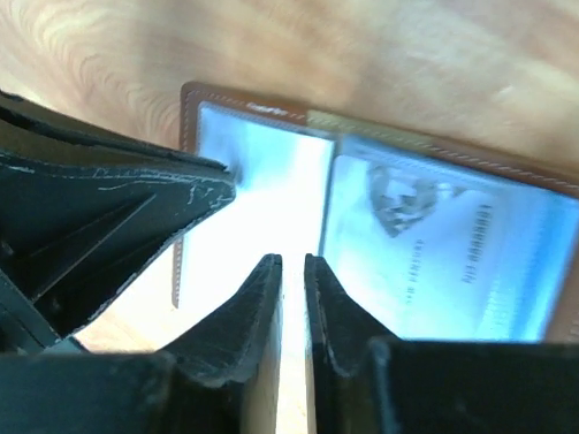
I'm checking: the point at (x=164, y=309) further than 20 inches from the camera? True or false? False
What is the distance between the camera and the point at (x=283, y=359)? I need it in inches. Reply in plain English. Roughly 8.6 inches.
From where the camera stands, is the point at (x=518, y=276) or the point at (x=274, y=227) closer? Reply in plain English. The point at (x=518, y=276), by the look of it.
